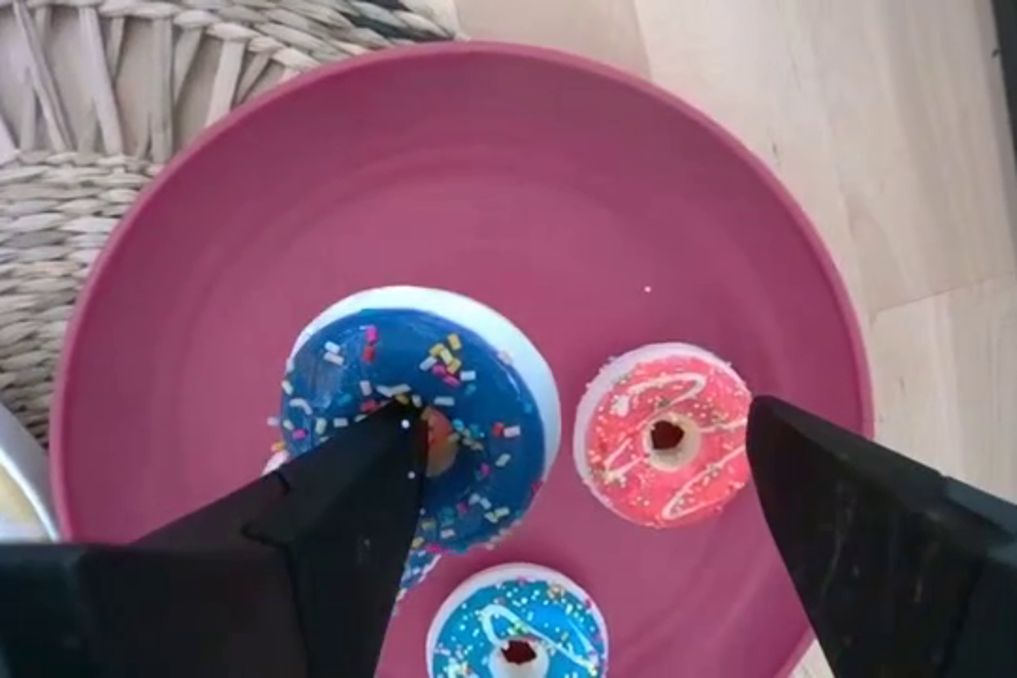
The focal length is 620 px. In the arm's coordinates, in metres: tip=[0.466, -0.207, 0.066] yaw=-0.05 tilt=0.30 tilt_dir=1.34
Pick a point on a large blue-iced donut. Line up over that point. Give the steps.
Large blue-iced donut: at (466, 405)
Spot straight below the gripper: (559, 392)
Error right in the image ≈ -0.021 m
Error up in the image ≈ 0.009 m (measured in the arm's xy plane; from this camera angle, the point appears below the landing spot)
Image right, in the arm's axes = (cos(yaw), sin(yaw)) = (cos(-0.05), sin(-0.05)) = (0.999, -0.050)
Image up, in the arm's axes = (-sin(yaw), cos(yaw)) = (0.050, 0.999)
Move = error right × image right + error up × image up = -0.021 × (0.999, -0.050) + 0.009 × (0.050, 0.999) = (-0.021, 0.010) m
Target = tip + move = (0.466, -0.207) + (-0.021, 0.010) = (0.445, -0.197) m
Length of the move = √((-0.021)² + 0.010²) = 0.023 m
Lined up before the move (within 0.02 m)? 0.023 ≥ 0.02, so no
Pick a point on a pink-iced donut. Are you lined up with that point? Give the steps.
Pink-iced donut: at (665, 437)
Spot straight below the gripper: (559, 392)
Error right in the image ≈ 0.027 m
Error up in the image ≈ -0.010 m
Image right, in the arm's axes = (cos(yaw), sin(yaw)) = (cos(-0.05), sin(-0.05)) = (0.999, -0.050)
Image up, in the arm's axes = (-sin(yaw), cos(yaw)) = (0.050, 0.999)
Move = error right × image right + error up × image up = 0.027 × (0.999, -0.050) + (-0.010) × (0.050, 0.999) = (0.026, -0.011) m
Target = tip + move = (0.466, -0.207) + (0.026, -0.011) = (0.492, -0.218) m
Length of the move = √(0.026² + (-0.011)²) = 0.028 m
Lined up (within 0.02 m)? 0.028 ≥ 0.02, so no
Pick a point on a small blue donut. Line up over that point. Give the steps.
Small blue donut: at (513, 641)
Spot straight below the gripper: (559, 392)
Error right in the image ≈ -0.013 m
Error up in the image ≈ -0.064 m
Image right, in the arm's axes = (cos(yaw), sin(yaw)) = (cos(-0.05), sin(-0.05)) = (0.999, -0.050)
Image up, in the arm's axes = (-sin(yaw), cos(yaw)) = (0.050, 0.999)
Move = error right × image right + error up × image up = -0.013 × (0.999, -0.050) + (-0.064) × (0.050, 0.999) = (-0.016, -0.063) m
Target = tip + move = (0.466, -0.207) + (-0.016, -0.063) = (0.450, -0.270) m
Length of the move = √((-0.016)² + (-0.063)²) = 0.065 m
Lined up before the move (within 0.02 m)? 0.065 ≥ 0.02, so no
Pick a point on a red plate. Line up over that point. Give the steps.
Red plate: at (494, 170)
Spot straight below the gripper: (559, 392)
Error right in the image ≈ -0.018 m
Error up in the image ≈ 0.058 m
Image right, in the arm's axes = (cos(yaw), sin(yaw)) = (cos(-0.05), sin(-0.05)) = (0.999, -0.050)
Image up, in the arm's axes = (-sin(yaw), cos(yaw)) = (0.050, 0.999)
Move = error right × image right + error up × image up = -0.018 × (0.999, -0.050) + 0.058 × (0.050, 0.999) = (-0.015, 0.059) m
Target = tip + move = (0.466, -0.207) + (-0.015, 0.059) = (0.451, -0.148) m
Length of the move = √((-0.015)² + 0.059²) = 0.061 m
Lined up before the move (within 0.02 m)? 0.061 ≥ 0.02, so no
